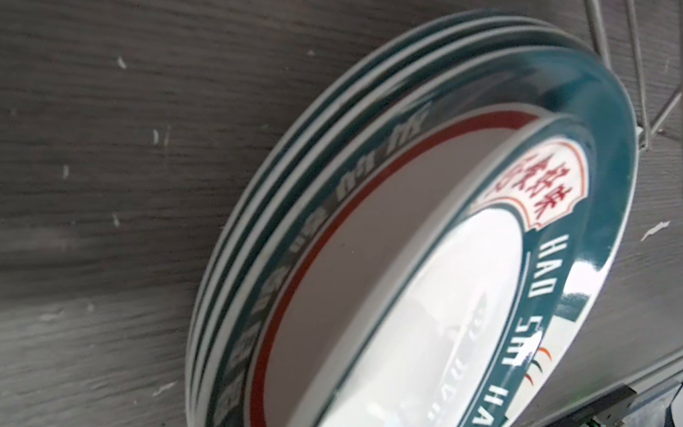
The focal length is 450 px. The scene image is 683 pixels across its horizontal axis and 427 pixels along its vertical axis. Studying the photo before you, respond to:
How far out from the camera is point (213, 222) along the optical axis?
0.123 m

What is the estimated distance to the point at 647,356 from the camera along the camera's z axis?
473 mm

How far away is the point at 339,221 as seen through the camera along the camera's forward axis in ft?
0.311

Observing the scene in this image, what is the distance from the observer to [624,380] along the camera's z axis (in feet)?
1.518

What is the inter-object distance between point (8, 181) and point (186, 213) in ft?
0.136

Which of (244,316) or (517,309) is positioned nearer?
(244,316)

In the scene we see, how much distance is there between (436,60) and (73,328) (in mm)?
110

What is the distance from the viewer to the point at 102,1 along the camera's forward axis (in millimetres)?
88

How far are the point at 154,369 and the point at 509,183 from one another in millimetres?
117

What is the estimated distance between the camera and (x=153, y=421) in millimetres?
140

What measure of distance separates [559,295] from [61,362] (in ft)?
0.598

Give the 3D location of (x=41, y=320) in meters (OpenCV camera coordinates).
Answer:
(-0.076, 0.025, 0.105)

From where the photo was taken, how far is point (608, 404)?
433 millimetres

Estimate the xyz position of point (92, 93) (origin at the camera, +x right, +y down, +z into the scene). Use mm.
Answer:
(-54, -24, 93)

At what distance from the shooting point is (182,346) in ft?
0.442

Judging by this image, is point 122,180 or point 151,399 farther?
point 151,399

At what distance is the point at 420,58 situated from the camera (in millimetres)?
106

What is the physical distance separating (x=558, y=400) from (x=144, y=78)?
0.390 meters

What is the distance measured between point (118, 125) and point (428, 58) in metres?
0.072

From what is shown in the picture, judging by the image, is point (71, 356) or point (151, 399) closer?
point (71, 356)

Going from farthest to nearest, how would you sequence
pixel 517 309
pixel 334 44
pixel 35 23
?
pixel 517 309
pixel 334 44
pixel 35 23

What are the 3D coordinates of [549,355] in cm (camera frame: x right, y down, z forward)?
(9.0, 5.9, 20.8)

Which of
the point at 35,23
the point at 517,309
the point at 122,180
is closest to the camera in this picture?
the point at 35,23
